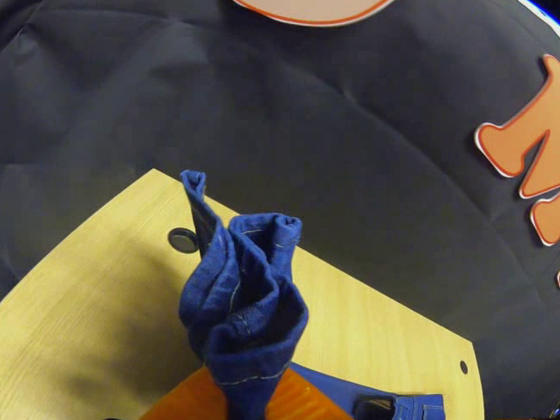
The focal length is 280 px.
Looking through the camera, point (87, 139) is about 37.8 centimetres away.
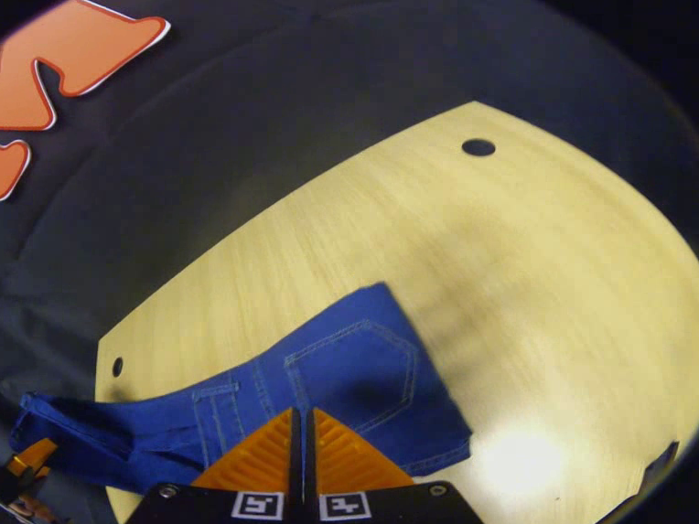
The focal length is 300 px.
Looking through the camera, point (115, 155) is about 26.2 centimetres away.
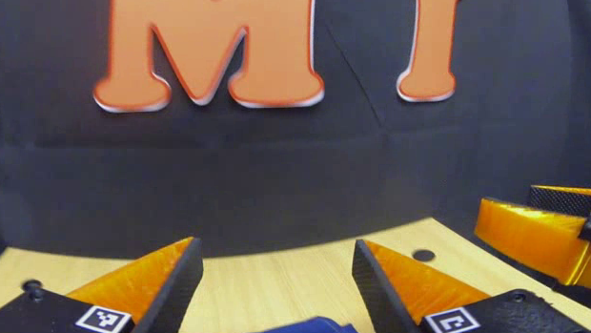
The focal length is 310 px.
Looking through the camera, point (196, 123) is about 44.1 centimetres away.
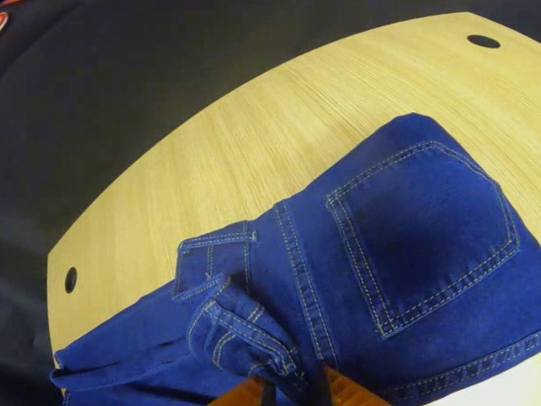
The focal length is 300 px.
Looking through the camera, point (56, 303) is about 44.3 centimetres away.
